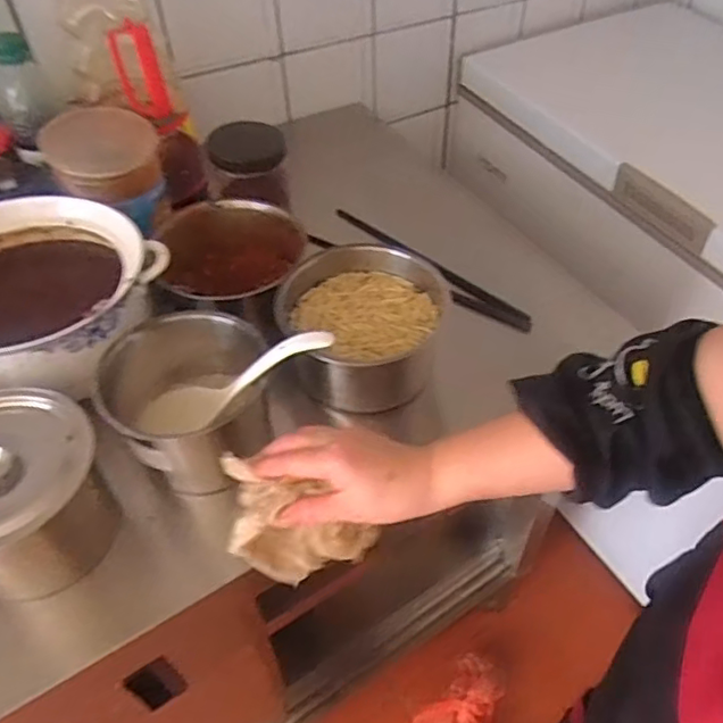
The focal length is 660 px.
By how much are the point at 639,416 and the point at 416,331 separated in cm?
28.0

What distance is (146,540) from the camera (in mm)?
656

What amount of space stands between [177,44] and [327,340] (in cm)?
51.0

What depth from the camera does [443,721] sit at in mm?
1088

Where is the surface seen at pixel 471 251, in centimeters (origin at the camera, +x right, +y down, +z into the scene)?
(15.2, -14.7, 87.6)

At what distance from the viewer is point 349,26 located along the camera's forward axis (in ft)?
2.934

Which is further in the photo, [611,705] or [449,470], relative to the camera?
[449,470]

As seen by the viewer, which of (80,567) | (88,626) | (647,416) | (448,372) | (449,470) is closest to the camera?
(647,416)

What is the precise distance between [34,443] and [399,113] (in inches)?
29.68

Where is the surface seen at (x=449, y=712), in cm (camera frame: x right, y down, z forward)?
(15.2, 58.0, 108.7)

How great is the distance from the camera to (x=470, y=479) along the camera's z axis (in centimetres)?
44.4

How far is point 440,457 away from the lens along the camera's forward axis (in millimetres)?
448

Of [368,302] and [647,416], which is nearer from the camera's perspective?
[647,416]

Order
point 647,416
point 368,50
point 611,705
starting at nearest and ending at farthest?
1. point 611,705
2. point 647,416
3. point 368,50

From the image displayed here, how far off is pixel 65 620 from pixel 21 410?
22.7cm

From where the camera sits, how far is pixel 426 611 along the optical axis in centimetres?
107.9

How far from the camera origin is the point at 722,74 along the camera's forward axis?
1010mm

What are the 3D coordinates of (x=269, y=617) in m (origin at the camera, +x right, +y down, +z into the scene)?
(-0.102, 0.304, 0.807)

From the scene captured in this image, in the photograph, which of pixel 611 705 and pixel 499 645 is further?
pixel 499 645

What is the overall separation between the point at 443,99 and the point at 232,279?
1.762 ft

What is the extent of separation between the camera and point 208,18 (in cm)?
81.8

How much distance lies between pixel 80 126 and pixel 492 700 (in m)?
1.011

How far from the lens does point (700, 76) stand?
3.371 feet
